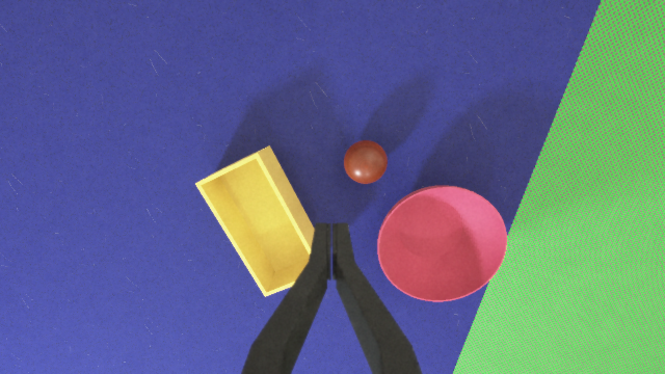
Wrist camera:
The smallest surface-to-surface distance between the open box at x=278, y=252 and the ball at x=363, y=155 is 60 millimetres.
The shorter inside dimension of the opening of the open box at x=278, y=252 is 58 millimetres.
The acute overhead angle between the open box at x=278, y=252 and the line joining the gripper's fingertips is 64 deg.
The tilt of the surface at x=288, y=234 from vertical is 90 deg.
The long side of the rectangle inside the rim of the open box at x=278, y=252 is 122 millimetres.
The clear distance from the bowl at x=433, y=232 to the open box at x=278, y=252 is 55 millimetres.
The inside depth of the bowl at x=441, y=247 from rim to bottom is 39 millimetres.
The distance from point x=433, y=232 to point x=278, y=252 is 164 millimetres.
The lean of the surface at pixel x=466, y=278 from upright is 24 deg.
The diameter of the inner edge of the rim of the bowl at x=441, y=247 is 111 millimetres.
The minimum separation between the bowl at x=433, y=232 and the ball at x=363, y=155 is 27 millimetres.
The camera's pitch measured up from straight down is 17 deg.
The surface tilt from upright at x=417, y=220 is 90 deg.
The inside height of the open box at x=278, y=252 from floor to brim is 38 millimetres.
